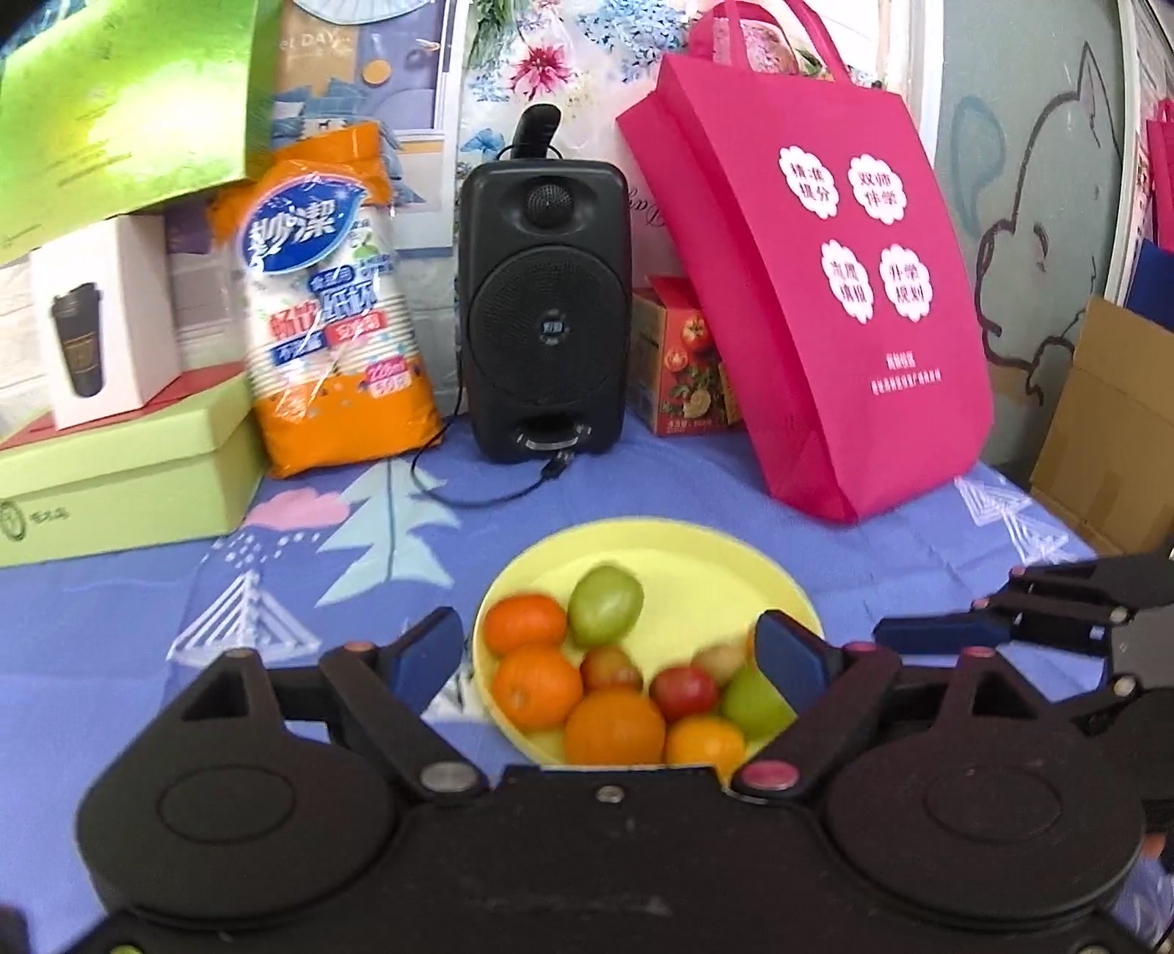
1. Pulling the pink bag @ (797, 194) toward the side edge of the photo it's closest to: right or left?
Right.
2. To centre the pink bag @ (797, 194) in view, should the wrist camera pan right or left?
Right.
